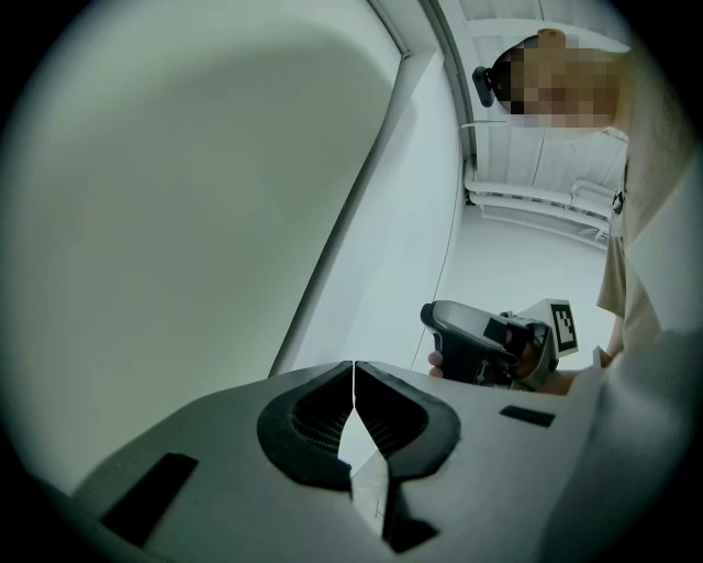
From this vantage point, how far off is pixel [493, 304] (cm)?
122 centimeters

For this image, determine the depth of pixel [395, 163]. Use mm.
261 millimeters

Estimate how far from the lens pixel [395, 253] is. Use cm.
34 centimeters

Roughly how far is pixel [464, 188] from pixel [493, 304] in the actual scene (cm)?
111 centimeters

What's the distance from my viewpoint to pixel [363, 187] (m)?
0.22 meters

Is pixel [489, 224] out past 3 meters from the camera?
nope

